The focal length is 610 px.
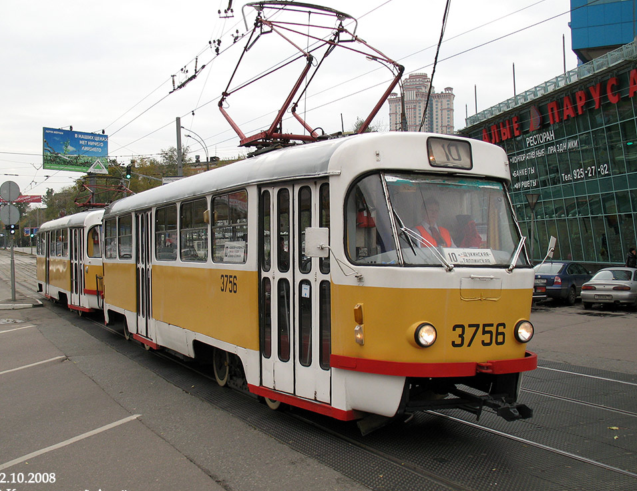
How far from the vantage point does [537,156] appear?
109 feet

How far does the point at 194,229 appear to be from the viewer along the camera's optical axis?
826 cm

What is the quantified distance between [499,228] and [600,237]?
26.5 meters

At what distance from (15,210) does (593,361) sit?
1926 centimetres

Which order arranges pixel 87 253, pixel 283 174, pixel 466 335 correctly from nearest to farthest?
pixel 466 335 < pixel 283 174 < pixel 87 253

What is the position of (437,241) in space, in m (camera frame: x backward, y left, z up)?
(-5.38, -1.05, 0.03)

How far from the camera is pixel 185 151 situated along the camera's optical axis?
69.1 meters

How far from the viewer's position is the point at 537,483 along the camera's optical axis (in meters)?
4.73

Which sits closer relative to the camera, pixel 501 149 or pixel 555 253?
pixel 501 149

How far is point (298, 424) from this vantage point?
252 inches

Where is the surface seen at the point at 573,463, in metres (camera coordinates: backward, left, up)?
(-5.17, -2.16, -1.85)

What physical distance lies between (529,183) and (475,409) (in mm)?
31226

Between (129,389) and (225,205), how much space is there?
3.03m

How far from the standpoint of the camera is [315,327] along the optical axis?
229 inches

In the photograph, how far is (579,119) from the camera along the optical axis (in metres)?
29.6

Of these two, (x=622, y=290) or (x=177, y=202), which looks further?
(x=622, y=290)

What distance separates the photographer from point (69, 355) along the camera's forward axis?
36.7 ft

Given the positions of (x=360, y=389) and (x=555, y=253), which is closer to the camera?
(x=360, y=389)

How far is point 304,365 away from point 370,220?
5.19 ft

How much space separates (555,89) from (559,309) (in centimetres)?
1554

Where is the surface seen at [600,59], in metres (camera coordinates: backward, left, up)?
(-27.53, -12.74, 8.43)

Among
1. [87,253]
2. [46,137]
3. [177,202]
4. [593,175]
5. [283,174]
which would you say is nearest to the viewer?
[283,174]

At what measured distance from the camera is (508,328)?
17.9 feet
